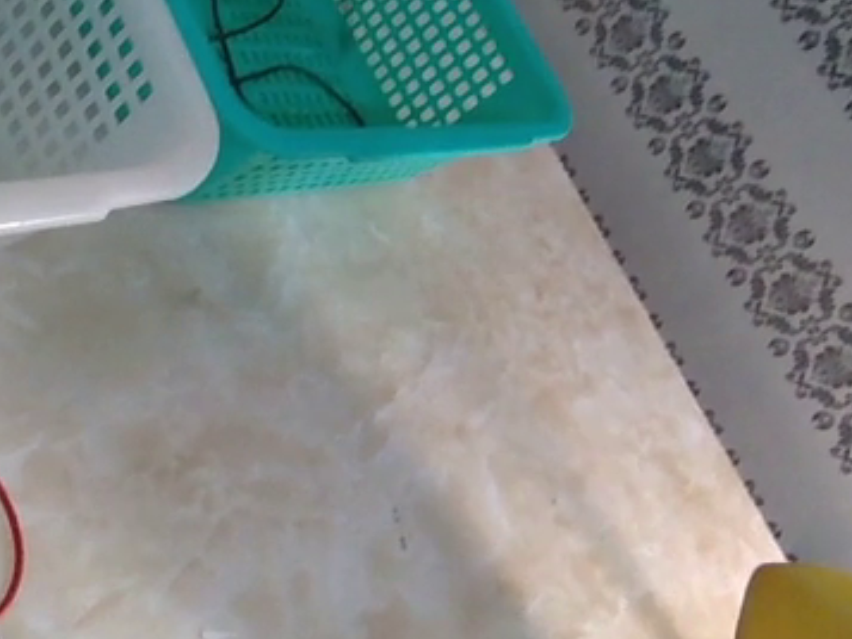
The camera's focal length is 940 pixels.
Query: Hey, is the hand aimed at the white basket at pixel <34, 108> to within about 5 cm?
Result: no
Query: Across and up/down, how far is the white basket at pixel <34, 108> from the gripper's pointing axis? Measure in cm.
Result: left 12.2 cm, down 4.2 cm
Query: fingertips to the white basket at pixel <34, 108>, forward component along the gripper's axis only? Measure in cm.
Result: 31.3 cm
